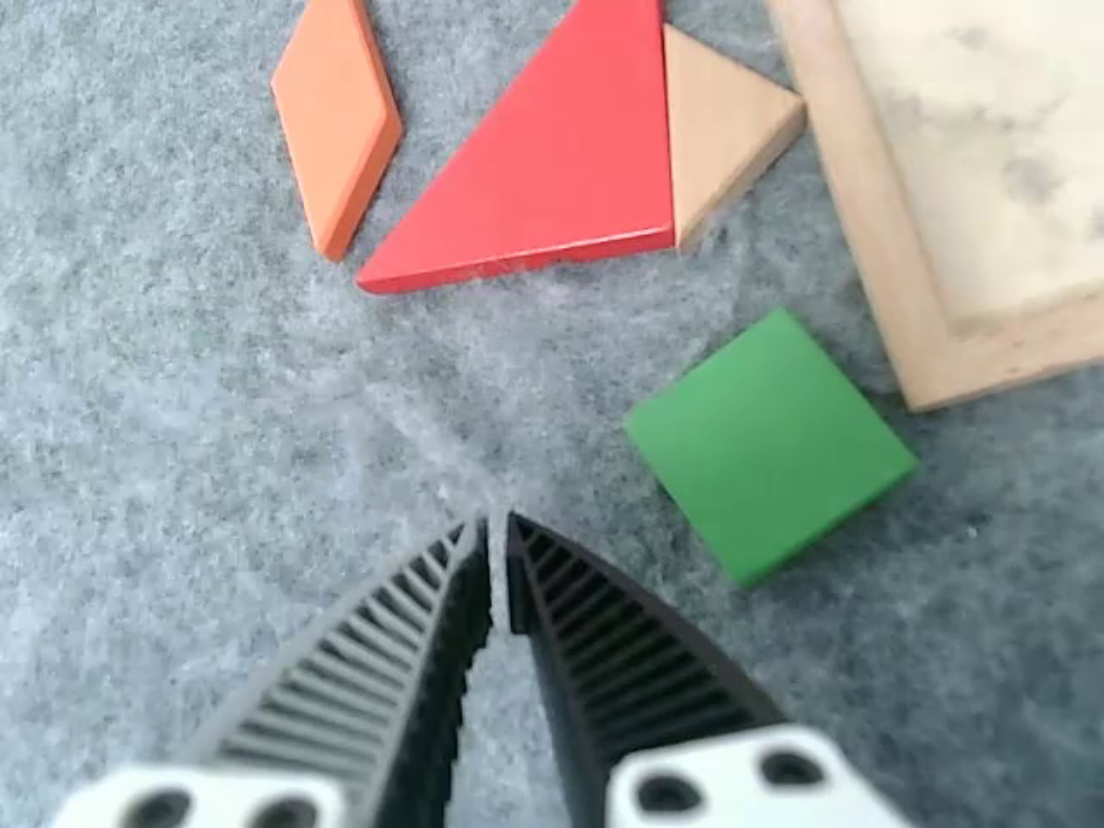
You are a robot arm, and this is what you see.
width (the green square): 34 mm.
